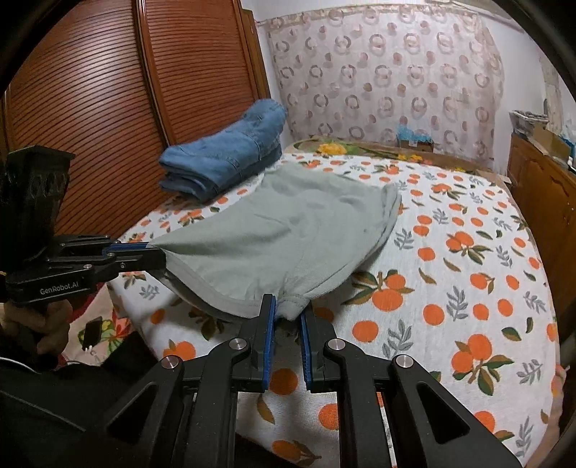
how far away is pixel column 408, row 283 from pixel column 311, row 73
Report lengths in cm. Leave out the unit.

225.0

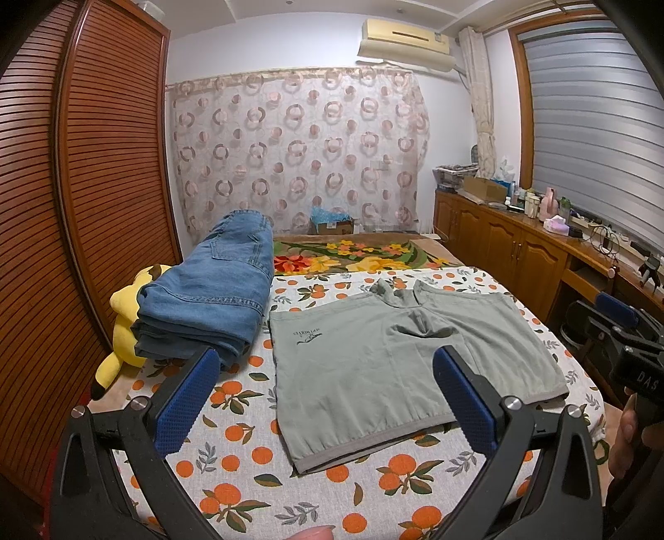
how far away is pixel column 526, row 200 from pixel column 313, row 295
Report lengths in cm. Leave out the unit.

177.0

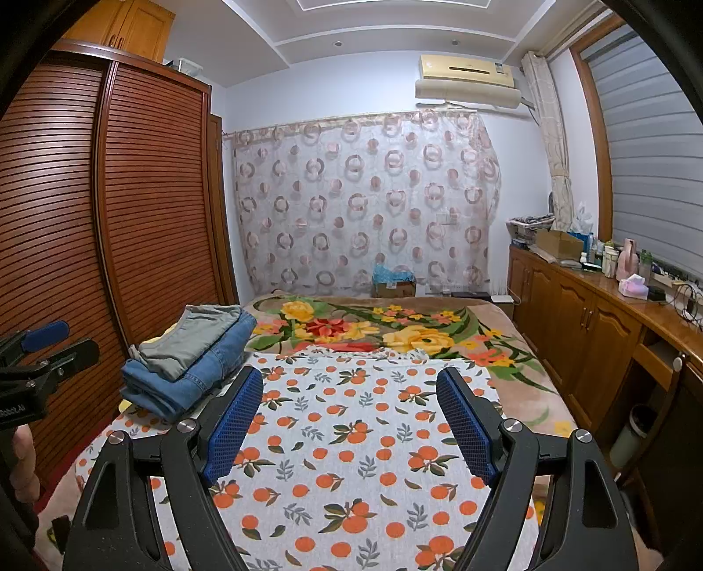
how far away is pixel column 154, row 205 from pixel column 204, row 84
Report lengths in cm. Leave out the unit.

82.6

